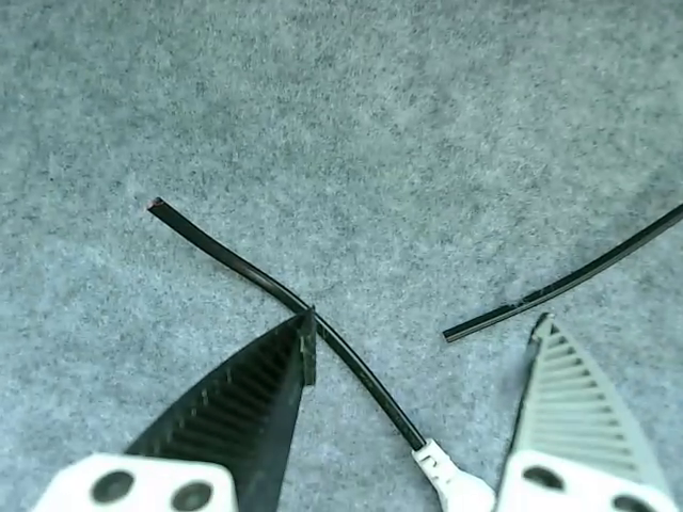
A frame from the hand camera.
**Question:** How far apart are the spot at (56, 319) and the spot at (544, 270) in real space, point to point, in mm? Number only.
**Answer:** 178

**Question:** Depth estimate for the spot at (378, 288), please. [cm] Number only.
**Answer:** 17.3

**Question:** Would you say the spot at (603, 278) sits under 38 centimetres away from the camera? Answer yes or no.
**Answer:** Yes.

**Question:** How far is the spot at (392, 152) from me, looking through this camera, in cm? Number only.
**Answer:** 16.9

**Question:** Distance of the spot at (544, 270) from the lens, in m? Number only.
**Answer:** 0.170

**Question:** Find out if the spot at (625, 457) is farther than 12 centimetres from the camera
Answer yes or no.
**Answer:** No.

